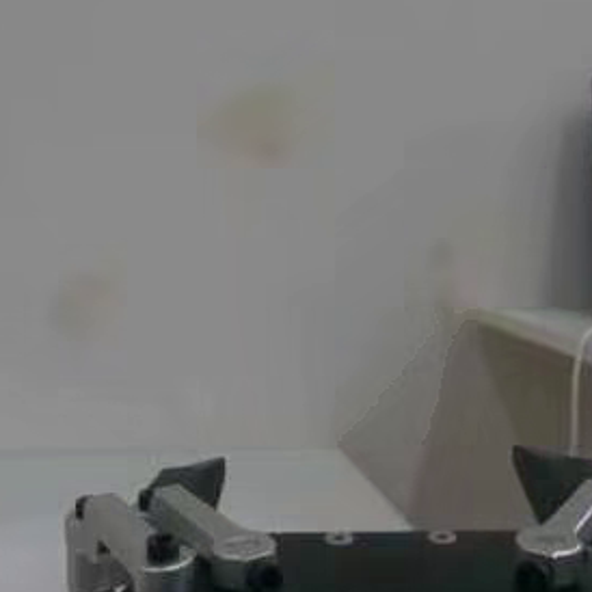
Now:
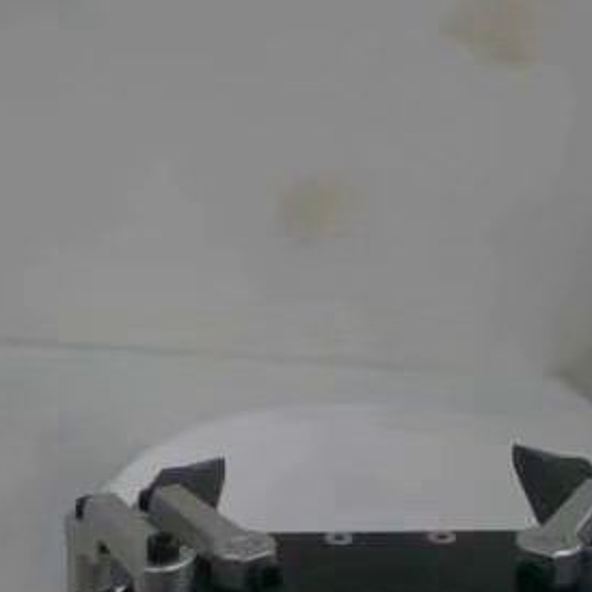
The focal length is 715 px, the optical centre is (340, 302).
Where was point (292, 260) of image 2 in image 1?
[63, 354]
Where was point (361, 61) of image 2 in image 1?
[123, 160]
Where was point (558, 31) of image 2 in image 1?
[314, 128]
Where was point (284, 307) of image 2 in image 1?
[57, 402]
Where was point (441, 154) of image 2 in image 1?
[209, 245]
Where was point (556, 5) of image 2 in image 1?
[310, 105]
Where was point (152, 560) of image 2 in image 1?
on the gripper
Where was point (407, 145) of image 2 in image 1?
[174, 238]
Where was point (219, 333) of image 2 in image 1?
out of view
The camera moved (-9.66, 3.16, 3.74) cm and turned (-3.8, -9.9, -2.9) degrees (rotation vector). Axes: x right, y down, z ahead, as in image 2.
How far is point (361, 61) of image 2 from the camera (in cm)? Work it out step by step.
Same point in image 1: (123, 160)
Lens distortion: small
With the camera's turn undone = (123, 160) rotated by (3.8, 9.9, 2.9) degrees = (258, 108)
Disparity in x = 258 - 361 = -103 px
Pixels from centre = 258 - 340 = -82 px
Depth = (focal length · move right - pixels from centre · move ahead) / disparity = (715 · (-9.66) - (-82) · 3.74) / (-103) = (-6906.9 - (-306.68)) / (-103) = -6600.22 / (-103) = 64.1 cm
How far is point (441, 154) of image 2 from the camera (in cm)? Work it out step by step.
Same point in image 1: (209, 245)
Lens distortion: small
With the camera's turn undone = (209, 245) rotated by (3.8, 9.9, 2.9) degrees = (338, 195)
Disparity in x = 338 - 441 = -103 px
Pixels from centre = 338 - 340 = -2 px
Depth = (focal length · move right - pixels from centre · move ahead) / disparity = (715 · (-9.66) - (-2) · 3.74) / (-103) = (-6906.9 - (-7.48)) / (-103) = -6899.42 / (-103) = 67.0 cm
